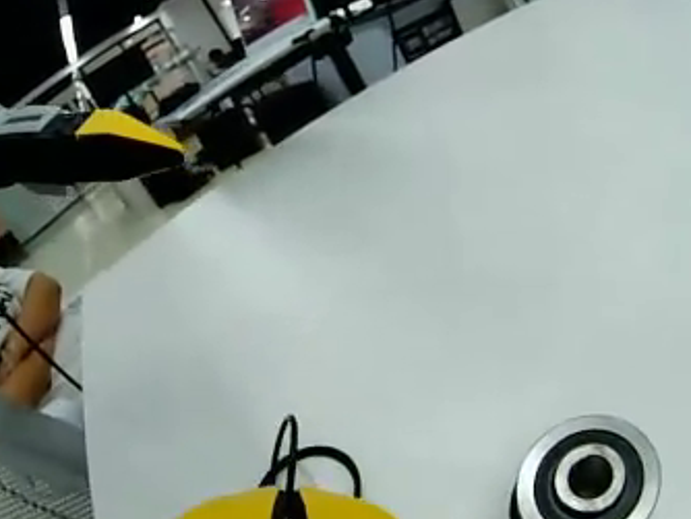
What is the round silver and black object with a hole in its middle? A metal wheel or bearing
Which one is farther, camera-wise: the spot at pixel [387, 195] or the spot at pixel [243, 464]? spot at pixel [387, 195]
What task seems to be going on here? Probably reaching for a round metal part
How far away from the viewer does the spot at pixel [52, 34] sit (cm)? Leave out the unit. 357.8
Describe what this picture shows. A tilted view over a white table with a round metal part on it, yellow and black gripper parts at the edges, and a person's arms and an office-like room in the background.
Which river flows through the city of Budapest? The Danube flows through Budapest.
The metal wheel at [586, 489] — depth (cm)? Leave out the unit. 9.0
